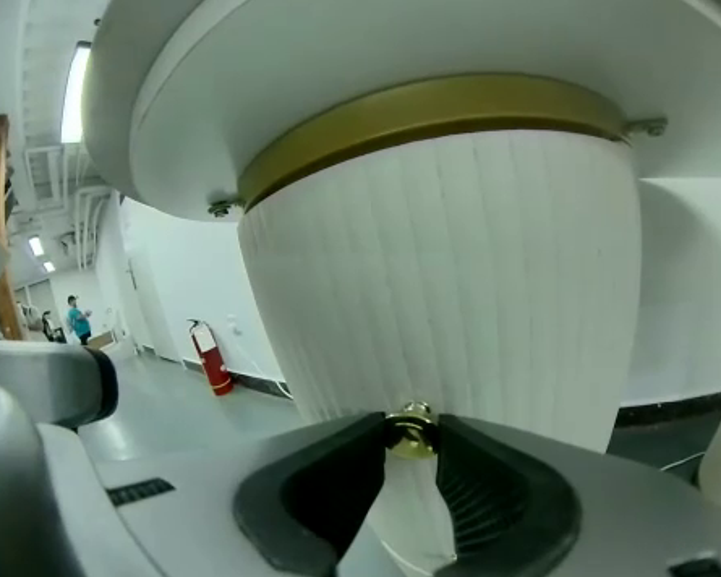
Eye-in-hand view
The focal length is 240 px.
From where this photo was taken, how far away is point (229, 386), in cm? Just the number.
142.3
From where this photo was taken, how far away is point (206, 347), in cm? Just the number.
133.6
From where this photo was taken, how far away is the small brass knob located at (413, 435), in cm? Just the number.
9.1
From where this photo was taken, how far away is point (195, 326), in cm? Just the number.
132.7
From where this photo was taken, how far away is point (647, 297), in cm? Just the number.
34.0
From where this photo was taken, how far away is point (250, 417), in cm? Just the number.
115.4
